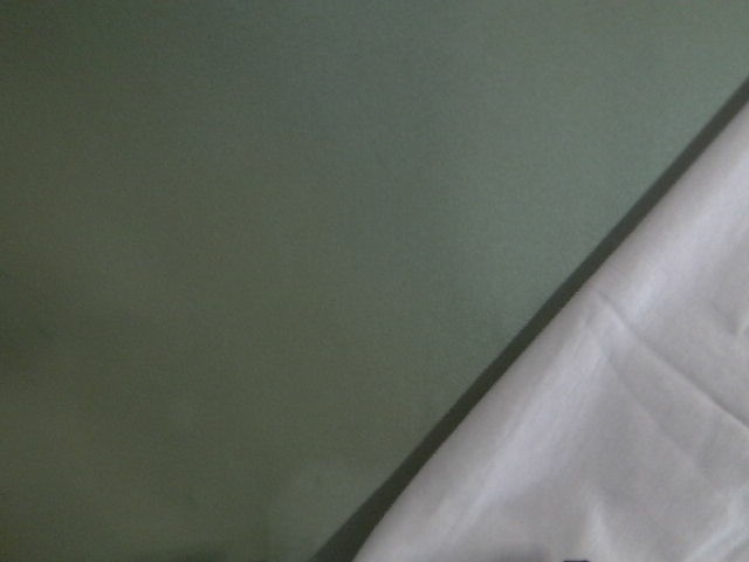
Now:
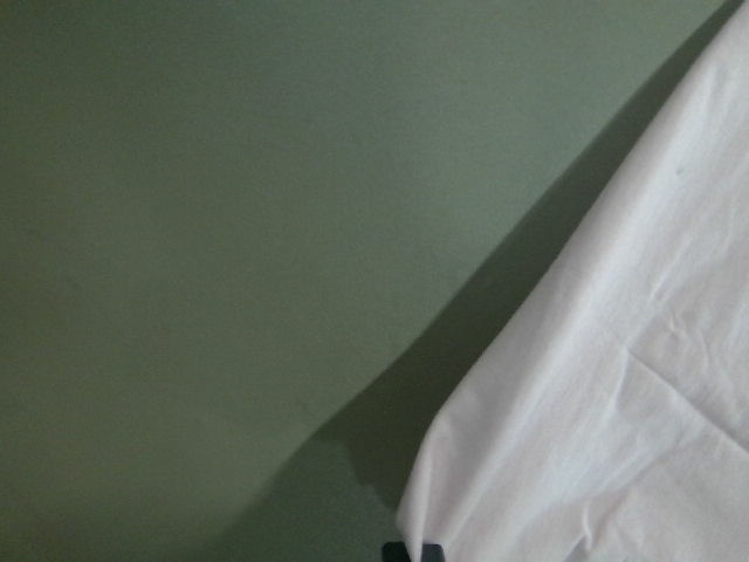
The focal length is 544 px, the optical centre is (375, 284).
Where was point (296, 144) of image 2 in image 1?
[310, 165]
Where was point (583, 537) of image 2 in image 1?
out of view
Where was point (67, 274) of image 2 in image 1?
[38, 321]
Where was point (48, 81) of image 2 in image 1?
[21, 94]
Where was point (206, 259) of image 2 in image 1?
[202, 302]
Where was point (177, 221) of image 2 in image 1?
[168, 258]
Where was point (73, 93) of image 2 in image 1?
[49, 108]
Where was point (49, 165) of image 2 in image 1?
[21, 192]
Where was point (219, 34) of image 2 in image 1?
[220, 38]
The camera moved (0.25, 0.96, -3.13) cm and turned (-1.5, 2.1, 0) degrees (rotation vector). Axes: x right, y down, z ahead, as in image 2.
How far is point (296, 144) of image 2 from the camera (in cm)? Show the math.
Same point in image 1: (310, 165)
Lens distortion: small
Without the rotation = (310, 165) rotated by (1.5, -2.1, 0) degrees = (289, 149)
Disparity in x = 289 - 296 = -7 px, too small to triangulate
Depth ≈ 18.8 cm
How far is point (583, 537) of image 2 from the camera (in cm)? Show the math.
Same point in image 1: out of view, so can't triangulate
Depth ≈ 19.4 cm
